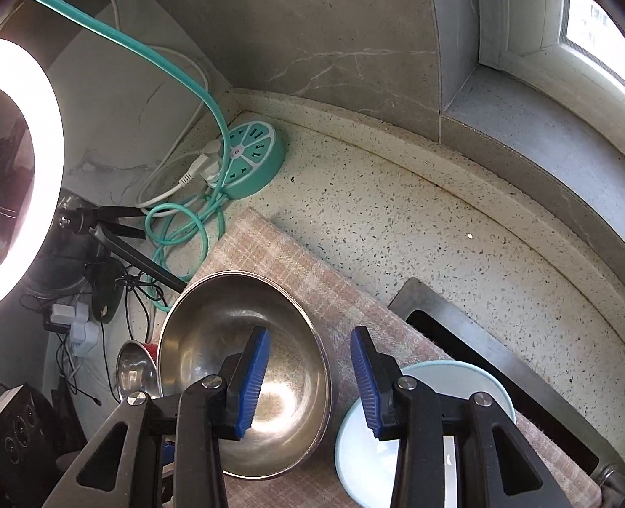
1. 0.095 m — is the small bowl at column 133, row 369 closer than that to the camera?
no
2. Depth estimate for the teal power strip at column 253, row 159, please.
30.4 cm or so.
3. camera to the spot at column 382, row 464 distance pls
I'd say 12.5 cm.
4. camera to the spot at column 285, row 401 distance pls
Roughly 17.3 cm.
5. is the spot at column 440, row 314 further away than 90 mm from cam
yes
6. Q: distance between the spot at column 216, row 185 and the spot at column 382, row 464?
That's roughly 34.1 cm.
